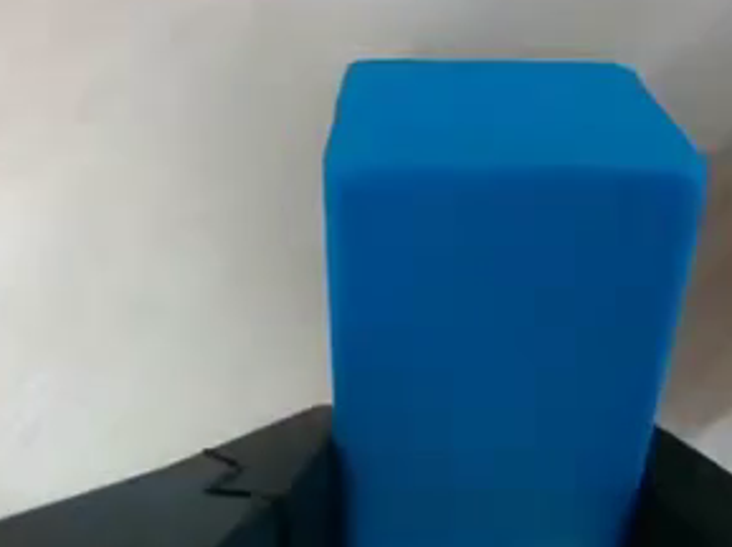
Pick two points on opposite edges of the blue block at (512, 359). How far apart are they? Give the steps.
Actual size ≈ 3.1 cm
Endpoints: (333, 359), (667, 359)
Size in the image = 667 - 333 = 334 px
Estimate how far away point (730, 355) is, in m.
0.110
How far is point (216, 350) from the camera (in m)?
0.126
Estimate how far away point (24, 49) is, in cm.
11.2
